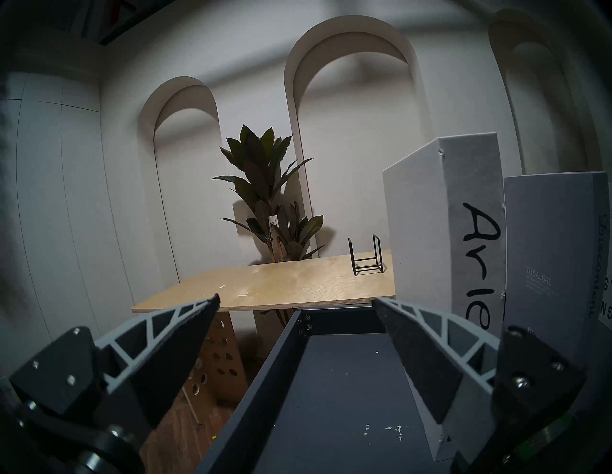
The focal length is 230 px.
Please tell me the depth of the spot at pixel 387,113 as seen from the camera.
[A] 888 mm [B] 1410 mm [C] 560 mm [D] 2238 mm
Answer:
B
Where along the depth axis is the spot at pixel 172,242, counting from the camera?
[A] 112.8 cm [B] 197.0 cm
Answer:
B
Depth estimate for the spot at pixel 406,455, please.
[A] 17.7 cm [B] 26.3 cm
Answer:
A
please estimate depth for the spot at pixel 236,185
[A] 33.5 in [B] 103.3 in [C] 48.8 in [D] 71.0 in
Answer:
C
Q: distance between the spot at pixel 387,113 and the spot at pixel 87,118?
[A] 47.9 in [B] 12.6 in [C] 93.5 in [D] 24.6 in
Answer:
C
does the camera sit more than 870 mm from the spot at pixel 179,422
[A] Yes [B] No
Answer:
A
